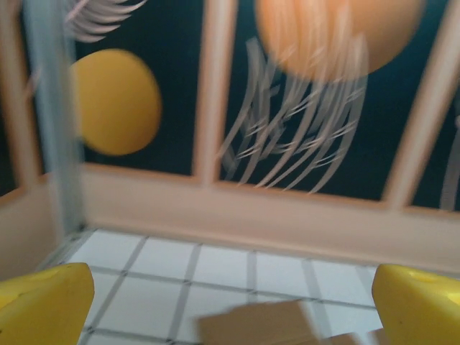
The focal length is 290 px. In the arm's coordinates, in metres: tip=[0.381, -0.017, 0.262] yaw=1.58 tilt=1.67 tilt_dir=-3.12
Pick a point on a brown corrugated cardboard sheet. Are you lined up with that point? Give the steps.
Brown corrugated cardboard sheet: at (261, 323)
Where the gripper would land if lowered vertically: below the image
Error right in the image ≈ 0.069 m
Error up in the image ≈ 0.210 m
Image right, in the arm's axes = (cos(yaw), sin(yaw)) = (cos(1.58), sin(1.58)) = (-0.009, 1.000)
Image up, in the arm's axes = (-sin(yaw), cos(yaw)) = (-1.000, -0.009)
Move = error right · image right + error up · image up = 0.069 · (-0.009, 1.000) + 0.210 · (-1.000, -0.009) = (-0.211, 0.067) m
Target = tip + move = (0.381, -0.017) + (-0.211, 0.067) = (0.170, 0.050) m
Distance to move = √((-0.211)² + 0.067²) = 0.221 m
Lined up (within 0.02 m)? 0.221 ≥ 0.02, so no
